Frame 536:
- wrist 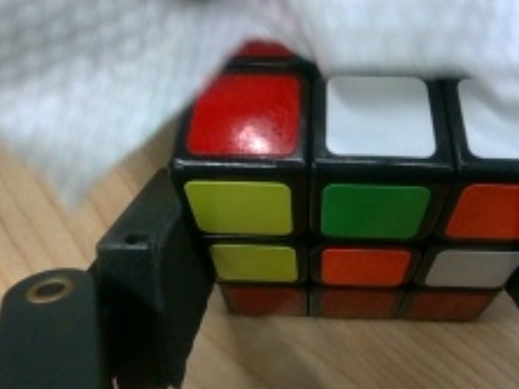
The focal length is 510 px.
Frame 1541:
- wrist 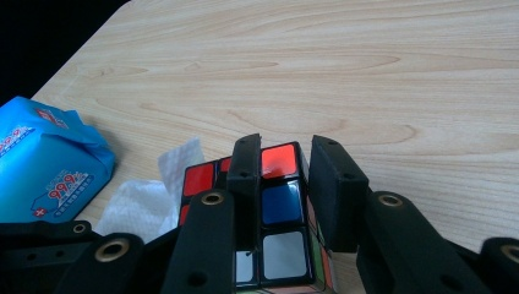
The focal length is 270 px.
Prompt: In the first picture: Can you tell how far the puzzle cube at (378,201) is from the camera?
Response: Maybe 65 millimetres.

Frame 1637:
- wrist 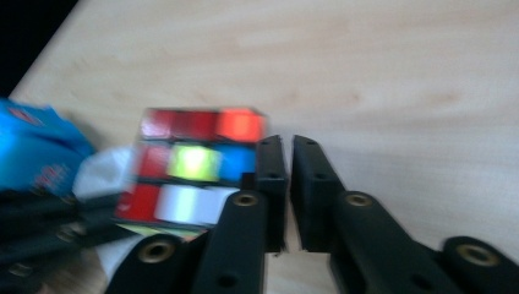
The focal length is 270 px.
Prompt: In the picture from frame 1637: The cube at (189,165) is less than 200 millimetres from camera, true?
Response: Yep

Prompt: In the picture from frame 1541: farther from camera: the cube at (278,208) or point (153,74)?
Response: Point (153,74) lies farther out.

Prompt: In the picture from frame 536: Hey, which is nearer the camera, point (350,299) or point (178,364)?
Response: That would be point (178,364).

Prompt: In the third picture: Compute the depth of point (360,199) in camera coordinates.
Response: Close to 74 millimetres.

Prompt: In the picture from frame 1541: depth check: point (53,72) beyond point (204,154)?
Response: Yep

